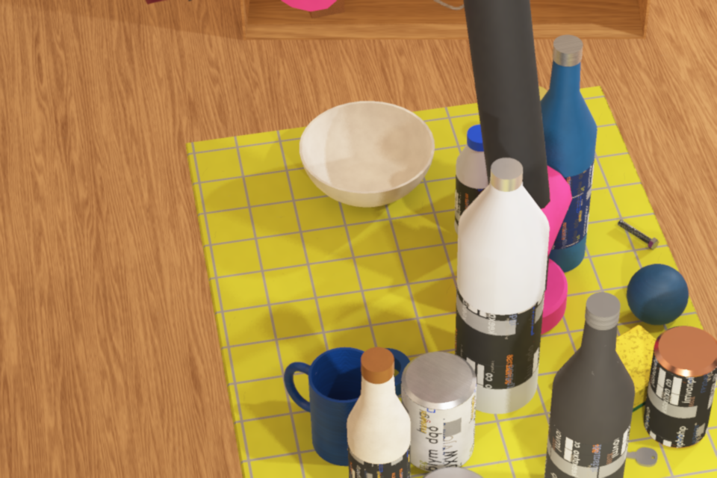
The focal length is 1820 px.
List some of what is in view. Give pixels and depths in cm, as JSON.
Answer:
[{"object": "bowl", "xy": [367, 152], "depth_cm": 217.0}, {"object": "bottle", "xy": [591, 401], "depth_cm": 164.6}]

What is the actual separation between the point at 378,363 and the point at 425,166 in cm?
47.6

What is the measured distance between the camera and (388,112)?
2157 mm

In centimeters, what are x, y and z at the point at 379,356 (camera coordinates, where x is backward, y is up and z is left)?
(-165.3, -10.7, -1.9)

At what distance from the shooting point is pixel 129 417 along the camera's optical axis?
3.005 m

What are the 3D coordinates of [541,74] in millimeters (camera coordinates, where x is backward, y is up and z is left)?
(-3589, 325, -360)

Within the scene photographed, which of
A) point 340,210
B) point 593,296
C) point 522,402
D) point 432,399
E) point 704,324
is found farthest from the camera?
point 704,324

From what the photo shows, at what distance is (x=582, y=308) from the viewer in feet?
6.558

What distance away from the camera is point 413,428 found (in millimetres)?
1806

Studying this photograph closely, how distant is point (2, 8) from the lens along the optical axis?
376.8 centimetres

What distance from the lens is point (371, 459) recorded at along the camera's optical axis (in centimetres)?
170.9

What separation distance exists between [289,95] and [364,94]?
14.6 centimetres

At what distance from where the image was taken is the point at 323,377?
1.847 m

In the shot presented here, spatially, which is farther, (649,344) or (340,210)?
(340,210)

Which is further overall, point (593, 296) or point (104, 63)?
point (104, 63)

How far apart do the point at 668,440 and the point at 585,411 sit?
0.232 m

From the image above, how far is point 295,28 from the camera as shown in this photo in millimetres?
3695

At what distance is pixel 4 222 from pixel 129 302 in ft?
1.046
